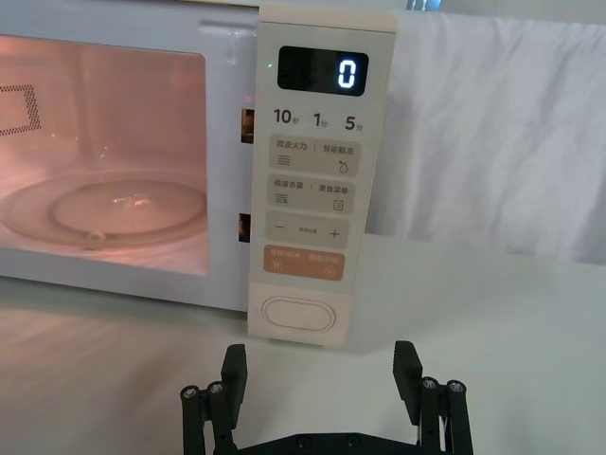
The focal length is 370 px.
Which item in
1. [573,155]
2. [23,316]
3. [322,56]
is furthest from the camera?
[573,155]

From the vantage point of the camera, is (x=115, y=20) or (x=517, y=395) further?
(x=517, y=395)

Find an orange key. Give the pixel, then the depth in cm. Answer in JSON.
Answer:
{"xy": [298, 264], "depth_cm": 27.4}

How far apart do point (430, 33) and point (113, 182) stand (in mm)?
480

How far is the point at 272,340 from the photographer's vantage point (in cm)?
32.2

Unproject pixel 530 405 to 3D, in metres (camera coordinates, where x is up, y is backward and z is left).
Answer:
(-0.135, -0.285, -0.177)

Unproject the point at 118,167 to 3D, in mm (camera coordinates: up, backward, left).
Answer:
(93, -553, 273)

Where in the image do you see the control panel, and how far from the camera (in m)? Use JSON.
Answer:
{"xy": [317, 171], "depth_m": 0.244}

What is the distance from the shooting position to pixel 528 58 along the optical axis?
0.509m

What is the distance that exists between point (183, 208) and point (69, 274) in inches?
5.49

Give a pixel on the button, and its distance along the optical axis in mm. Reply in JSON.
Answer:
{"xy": [298, 314], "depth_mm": 292}

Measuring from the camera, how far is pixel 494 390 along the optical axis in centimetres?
29.5

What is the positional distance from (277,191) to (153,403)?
0.168 meters

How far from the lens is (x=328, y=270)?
27.4cm

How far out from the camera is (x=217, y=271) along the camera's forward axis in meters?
0.312

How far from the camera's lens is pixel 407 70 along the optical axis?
21.02 inches

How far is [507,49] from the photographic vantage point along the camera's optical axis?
50.9cm

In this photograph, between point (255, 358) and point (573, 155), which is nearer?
point (255, 358)

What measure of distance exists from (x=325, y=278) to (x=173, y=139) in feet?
1.314

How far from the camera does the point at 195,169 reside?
1.872 ft
